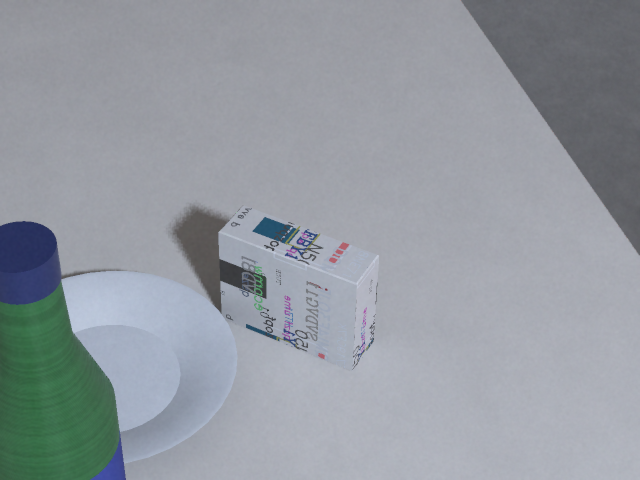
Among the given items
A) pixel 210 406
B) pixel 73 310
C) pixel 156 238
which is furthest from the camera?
pixel 156 238

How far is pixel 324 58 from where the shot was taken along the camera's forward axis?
1029mm

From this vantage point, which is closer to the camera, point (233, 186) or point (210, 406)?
point (210, 406)

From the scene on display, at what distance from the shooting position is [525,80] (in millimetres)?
2123

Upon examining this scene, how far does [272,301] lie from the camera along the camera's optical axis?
0.78 metres

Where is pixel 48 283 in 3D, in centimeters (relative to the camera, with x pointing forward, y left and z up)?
(52.2, 10.6, -1.7)

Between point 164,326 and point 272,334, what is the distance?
6.5 centimetres

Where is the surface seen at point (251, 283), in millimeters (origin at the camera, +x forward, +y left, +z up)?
(784, 40, -25)

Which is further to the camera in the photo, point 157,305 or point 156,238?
point 156,238

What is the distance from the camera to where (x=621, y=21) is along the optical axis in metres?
2.26

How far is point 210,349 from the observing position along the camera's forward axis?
2.564 feet

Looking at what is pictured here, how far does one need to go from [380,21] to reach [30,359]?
1.955ft

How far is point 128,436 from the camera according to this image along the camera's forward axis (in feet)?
2.42

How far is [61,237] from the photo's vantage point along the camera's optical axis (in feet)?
2.86

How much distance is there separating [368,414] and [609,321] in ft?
0.55

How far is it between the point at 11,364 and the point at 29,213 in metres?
0.35

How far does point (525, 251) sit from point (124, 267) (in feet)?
0.85

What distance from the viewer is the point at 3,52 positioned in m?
1.03

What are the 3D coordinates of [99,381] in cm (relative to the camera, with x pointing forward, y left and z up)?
(57.4, 9.4, -6.1)

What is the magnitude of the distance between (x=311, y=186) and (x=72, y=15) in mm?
283

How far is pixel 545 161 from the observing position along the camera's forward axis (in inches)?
36.98

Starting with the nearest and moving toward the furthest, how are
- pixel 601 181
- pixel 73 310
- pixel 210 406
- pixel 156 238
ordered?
pixel 210 406
pixel 73 310
pixel 156 238
pixel 601 181
